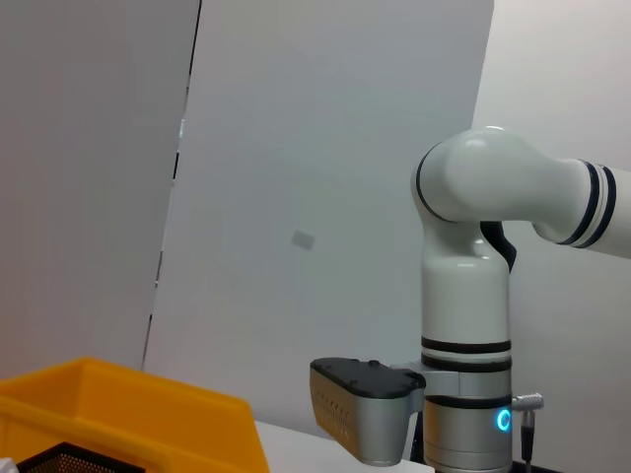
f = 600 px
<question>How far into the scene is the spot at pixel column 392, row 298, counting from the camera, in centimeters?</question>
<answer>Depth: 83.8cm.</answer>
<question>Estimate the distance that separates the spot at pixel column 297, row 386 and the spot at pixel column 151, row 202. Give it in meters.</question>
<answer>I get 0.331m.</answer>
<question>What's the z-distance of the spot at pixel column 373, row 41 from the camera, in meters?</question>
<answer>Roughly 0.835m from the viewpoint.</answer>
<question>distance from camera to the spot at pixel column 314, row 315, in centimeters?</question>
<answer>Somewhere near 85.3cm.</answer>
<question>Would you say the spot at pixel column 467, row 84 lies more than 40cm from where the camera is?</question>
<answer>yes</answer>
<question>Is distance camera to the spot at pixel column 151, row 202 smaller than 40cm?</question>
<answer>no</answer>
